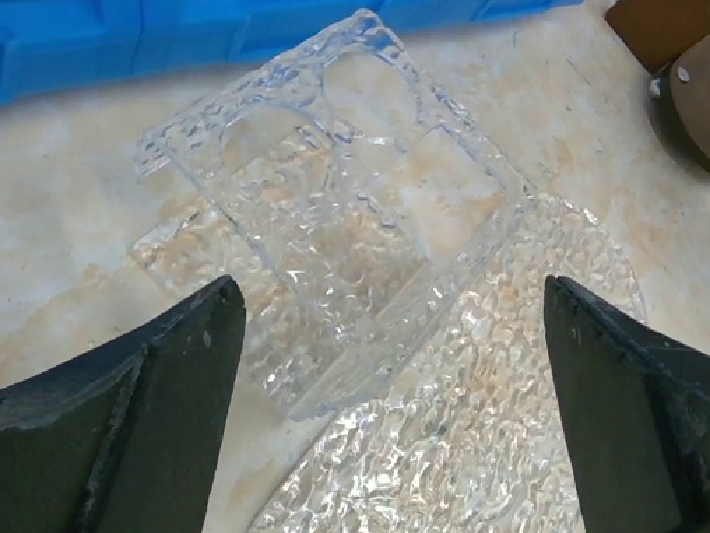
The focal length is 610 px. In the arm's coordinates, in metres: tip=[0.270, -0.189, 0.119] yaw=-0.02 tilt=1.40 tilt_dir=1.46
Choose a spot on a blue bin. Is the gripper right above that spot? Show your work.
Blue bin: pixel (31, 6)
Going straight down, the gripper lands at: (266, 382)
Offset right in the image ≈ -0.104 m
Offset up in the image ≈ 0.090 m
Image right, in the arm's axes = (cos(yaw), sin(yaw)) = (cos(-0.02), sin(-0.02)) = (1.000, -0.020)
Image up, in the arm's axes = (-sin(yaw), cos(yaw)) = (0.020, 1.000)
Move = offset right × image right + offset up × image up = -0.104 × (1.000, -0.020) + 0.090 × (0.020, 1.000) = (-0.102, 0.092) m
Target = tip + move = (0.270, -0.189) + (-0.102, 0.092) = (0.168, -0.097) m
Distance to move = √((-0.102)² + 0.092²) = 0.137 m
Lined up (within 0.02 m)? 0.137 ≥ 0.02, so no
